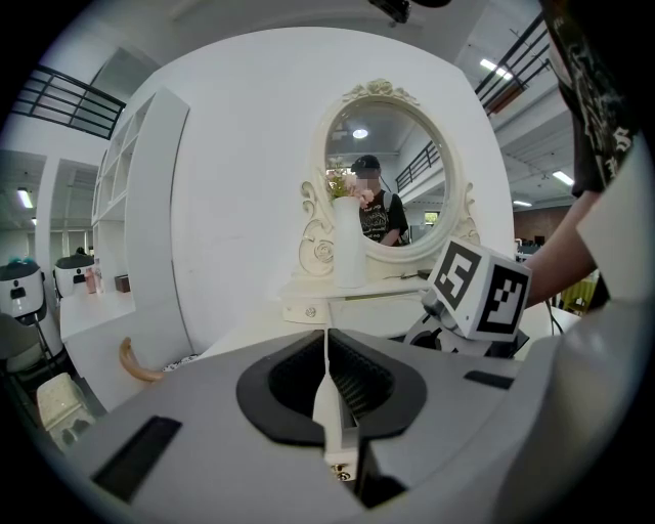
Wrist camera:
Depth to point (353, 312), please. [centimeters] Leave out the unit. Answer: 29.0
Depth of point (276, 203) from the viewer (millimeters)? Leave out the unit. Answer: 502
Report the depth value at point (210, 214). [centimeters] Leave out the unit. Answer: 55.2
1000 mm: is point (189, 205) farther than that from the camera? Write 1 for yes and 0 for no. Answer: 0
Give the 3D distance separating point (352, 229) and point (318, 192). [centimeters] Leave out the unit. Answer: 17.5
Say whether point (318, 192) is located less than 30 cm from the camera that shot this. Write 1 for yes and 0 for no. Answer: 0
